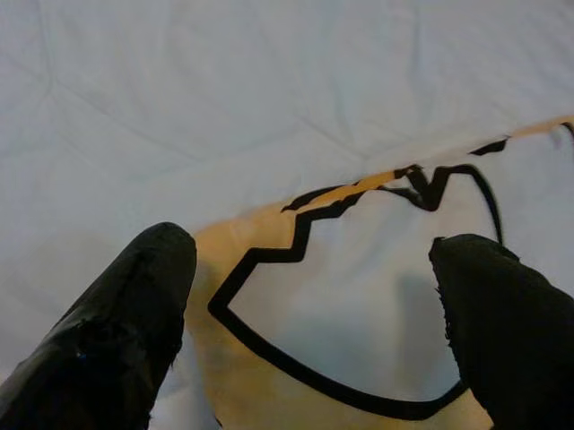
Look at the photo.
(1) Could you estimate how far the point at column 277, row 112 is from the camera?
1) 164cm
2) 39cm
3) 80cm
4) 19cm
Solution: 4) 19cm
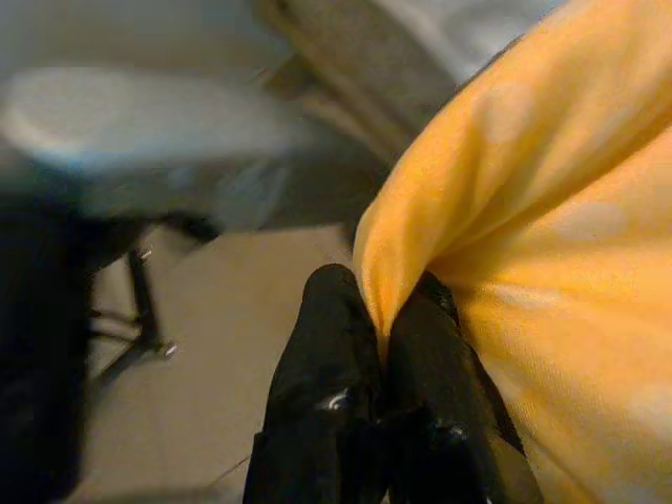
(2) Could you estimate how far the point at column 529, row 353 is from the camera?
1) 14cm
2) 8cm
Solution: 2) 8cm
